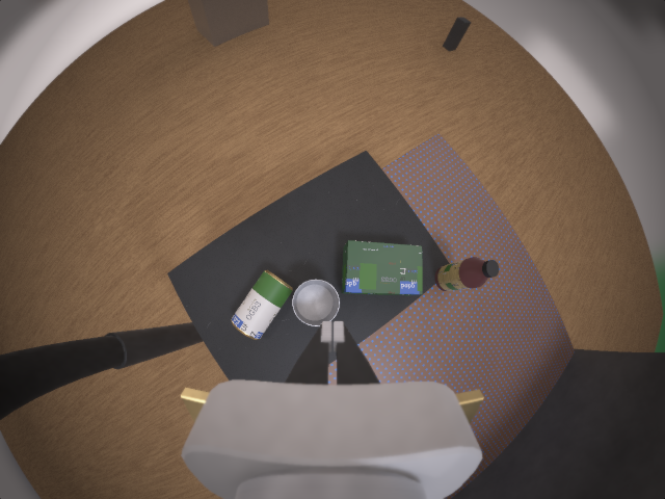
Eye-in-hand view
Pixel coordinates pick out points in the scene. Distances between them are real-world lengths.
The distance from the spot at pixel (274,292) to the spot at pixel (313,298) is 3.6 inches.
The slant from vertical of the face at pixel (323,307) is 90°.
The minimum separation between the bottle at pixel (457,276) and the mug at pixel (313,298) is 9.1 inches.
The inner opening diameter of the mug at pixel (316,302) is 3.0 inches.
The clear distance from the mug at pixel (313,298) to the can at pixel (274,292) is 0.4 inches.
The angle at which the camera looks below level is 77°.
